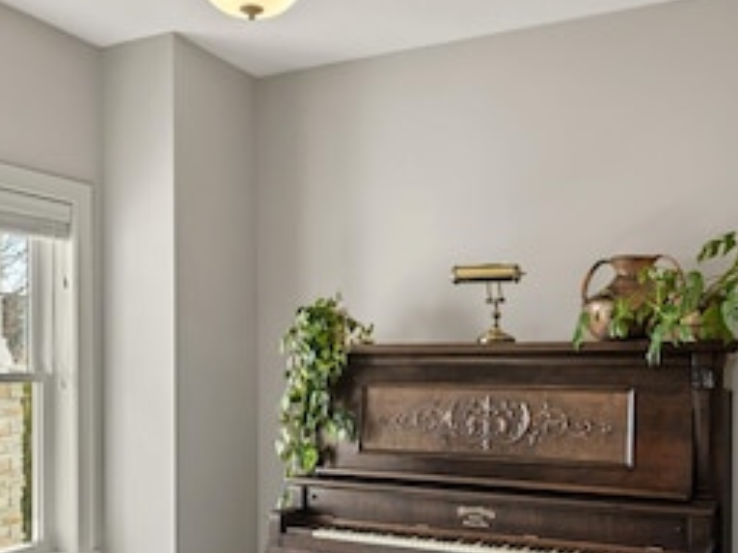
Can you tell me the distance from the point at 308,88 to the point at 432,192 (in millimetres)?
806

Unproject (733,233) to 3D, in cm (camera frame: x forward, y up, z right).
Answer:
(306, 14, 127)

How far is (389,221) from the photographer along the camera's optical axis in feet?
12.3

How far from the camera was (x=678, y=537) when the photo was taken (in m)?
2.53

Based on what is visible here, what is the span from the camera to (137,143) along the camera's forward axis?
3622 millimetres

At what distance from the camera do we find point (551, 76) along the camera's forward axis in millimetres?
3484

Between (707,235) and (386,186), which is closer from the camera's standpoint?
(707,235)

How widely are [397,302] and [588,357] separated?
106 centimetres

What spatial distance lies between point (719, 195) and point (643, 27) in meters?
0.70

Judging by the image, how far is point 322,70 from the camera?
398cm

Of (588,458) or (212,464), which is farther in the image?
(212,464)

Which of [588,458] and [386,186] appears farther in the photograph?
[386,186]

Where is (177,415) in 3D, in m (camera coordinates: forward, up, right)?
(3.44, -0.57, -0.78)

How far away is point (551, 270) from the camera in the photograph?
3408mm

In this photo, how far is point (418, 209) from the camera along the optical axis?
3698 mm

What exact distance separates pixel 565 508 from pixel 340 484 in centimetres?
83

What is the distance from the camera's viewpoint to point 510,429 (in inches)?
116

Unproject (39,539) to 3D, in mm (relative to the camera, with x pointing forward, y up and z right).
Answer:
(3381, -1079, -1348)

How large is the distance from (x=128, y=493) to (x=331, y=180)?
1619mm

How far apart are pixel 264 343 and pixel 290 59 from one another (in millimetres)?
1265

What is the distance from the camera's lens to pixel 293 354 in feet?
10.7
